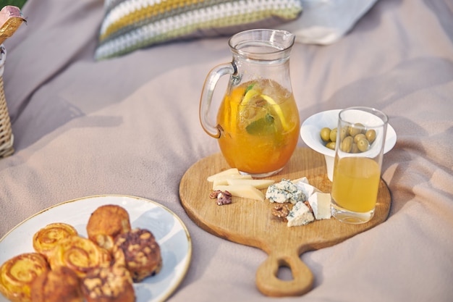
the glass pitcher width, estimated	12.5cm
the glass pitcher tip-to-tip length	19.0cm
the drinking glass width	5.7cm
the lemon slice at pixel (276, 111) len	7.0cm
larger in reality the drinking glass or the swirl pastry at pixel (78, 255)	the drinking glass
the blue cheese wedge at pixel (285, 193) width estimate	2.9cm
